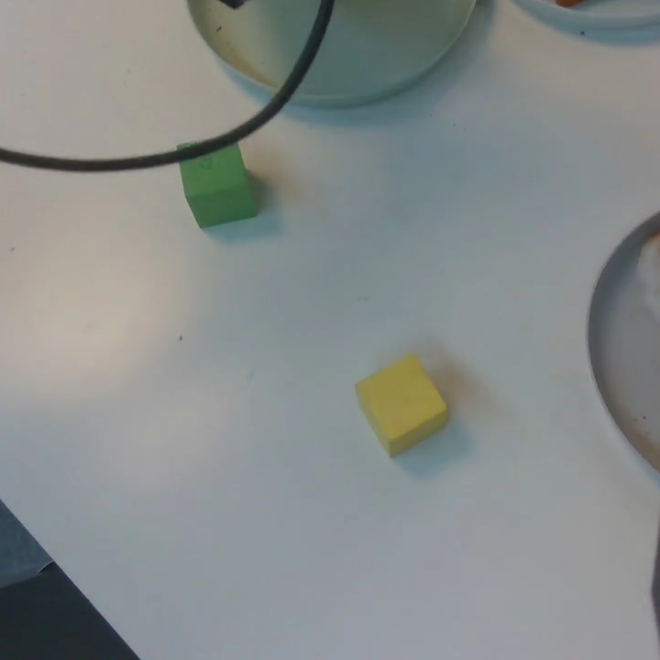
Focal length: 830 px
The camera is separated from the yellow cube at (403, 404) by 0.416 m.
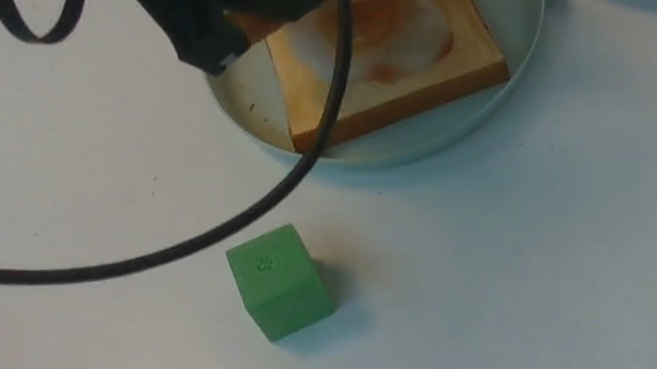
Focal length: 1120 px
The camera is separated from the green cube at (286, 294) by 0.507 m.
